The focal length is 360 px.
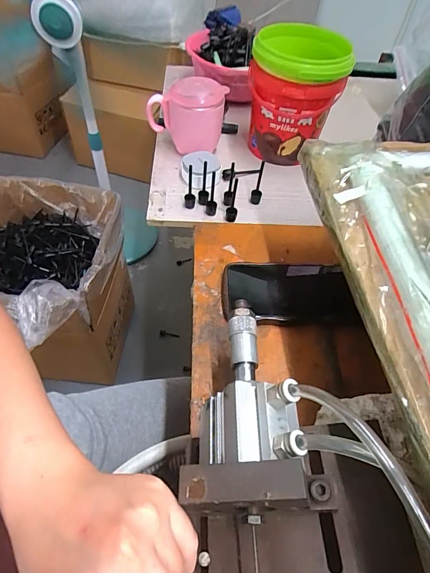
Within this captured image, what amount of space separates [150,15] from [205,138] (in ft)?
4.045

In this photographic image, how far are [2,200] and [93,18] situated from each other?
1192 mm

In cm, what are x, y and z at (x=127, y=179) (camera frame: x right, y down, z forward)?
(-39.4, -48.5, 162.6)

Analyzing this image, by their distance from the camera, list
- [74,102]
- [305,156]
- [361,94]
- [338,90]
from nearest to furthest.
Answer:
[305,156], [338,90], [361,94], [74,102]

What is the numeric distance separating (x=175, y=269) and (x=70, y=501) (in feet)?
3.914

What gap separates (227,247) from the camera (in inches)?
17.55

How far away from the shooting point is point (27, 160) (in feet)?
6.077

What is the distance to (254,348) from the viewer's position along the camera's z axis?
0.941 ft

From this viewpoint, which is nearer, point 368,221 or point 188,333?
point 368,221

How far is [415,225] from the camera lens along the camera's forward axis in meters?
0.273

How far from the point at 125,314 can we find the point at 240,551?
891 mm

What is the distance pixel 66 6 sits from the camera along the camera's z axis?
0.760 meters

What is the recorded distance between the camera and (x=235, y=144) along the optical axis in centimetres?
59.7

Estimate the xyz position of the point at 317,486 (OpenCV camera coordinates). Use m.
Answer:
(0.065, 0.127, 0.229)

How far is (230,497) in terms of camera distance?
19.6cm

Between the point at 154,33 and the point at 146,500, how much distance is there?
5.641ft

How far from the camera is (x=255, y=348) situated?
0.941ft

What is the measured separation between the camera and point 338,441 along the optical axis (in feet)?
0.670

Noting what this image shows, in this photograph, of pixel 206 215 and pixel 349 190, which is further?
pixel 206 215

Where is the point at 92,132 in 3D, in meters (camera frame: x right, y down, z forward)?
(-0.371, -0.466, 1.092)

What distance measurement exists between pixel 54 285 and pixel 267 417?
0.625 m

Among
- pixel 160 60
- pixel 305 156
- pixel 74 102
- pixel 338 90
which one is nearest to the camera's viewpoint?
pixel 305 156

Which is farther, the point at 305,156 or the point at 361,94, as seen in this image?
the point at 361,94
